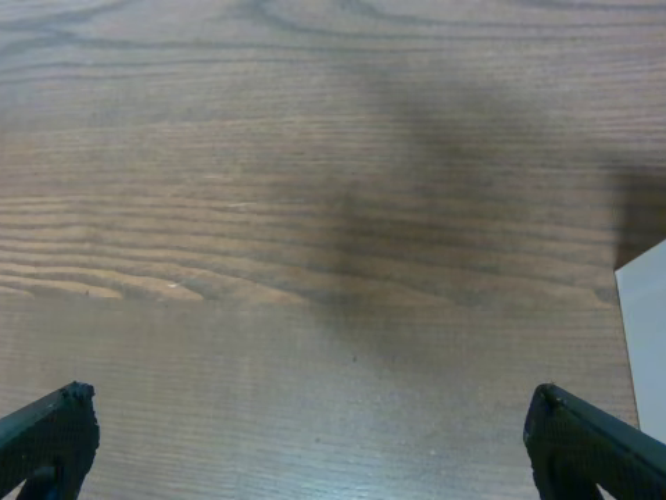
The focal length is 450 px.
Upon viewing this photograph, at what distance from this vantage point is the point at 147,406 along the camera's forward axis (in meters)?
0.279

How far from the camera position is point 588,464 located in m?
0.073

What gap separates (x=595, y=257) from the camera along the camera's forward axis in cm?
27.4

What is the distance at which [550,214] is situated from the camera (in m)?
0.286

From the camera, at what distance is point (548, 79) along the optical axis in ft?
1.036

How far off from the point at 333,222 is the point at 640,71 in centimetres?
22.6

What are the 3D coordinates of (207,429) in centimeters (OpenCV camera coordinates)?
(-7.7, 11.0, 27.0)

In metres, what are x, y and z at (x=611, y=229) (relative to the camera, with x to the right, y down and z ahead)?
(0.165, -0.012, 0.278)

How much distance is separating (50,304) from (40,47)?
0.252 m

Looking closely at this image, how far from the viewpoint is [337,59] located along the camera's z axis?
346 millimetres

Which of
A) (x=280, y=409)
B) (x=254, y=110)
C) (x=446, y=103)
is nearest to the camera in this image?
(x=280, y=409)

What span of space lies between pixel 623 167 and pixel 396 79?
0.159m

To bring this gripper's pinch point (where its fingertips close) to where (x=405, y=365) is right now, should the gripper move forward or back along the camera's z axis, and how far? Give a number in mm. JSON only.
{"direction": "forward", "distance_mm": 173}

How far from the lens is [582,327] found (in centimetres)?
26.3

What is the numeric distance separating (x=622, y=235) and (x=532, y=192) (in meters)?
0.056

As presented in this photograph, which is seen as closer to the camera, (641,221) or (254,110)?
(641,221)

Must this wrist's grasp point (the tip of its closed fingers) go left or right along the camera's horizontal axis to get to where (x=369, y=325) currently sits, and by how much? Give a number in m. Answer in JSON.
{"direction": "right", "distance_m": 0.029}

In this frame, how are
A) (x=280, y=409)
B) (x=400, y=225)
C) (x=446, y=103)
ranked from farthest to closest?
(x=446, y=103) > (x=400, y=225) > (x=280, y=409)

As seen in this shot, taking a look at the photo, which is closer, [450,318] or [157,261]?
[450,318]

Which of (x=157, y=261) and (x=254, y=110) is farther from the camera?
(x=254, y=110)

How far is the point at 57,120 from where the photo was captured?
1.202ft

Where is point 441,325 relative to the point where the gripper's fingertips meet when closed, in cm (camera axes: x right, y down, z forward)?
(7.1, 1.1, 17.8)

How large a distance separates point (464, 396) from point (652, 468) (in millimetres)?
203

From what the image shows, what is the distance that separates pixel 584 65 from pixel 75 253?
1.261ft

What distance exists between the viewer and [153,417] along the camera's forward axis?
10.89 inches

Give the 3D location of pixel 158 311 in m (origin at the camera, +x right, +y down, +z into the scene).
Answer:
(-0.119, 0.042, 0.299)

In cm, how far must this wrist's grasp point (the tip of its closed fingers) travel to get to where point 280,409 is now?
18.6
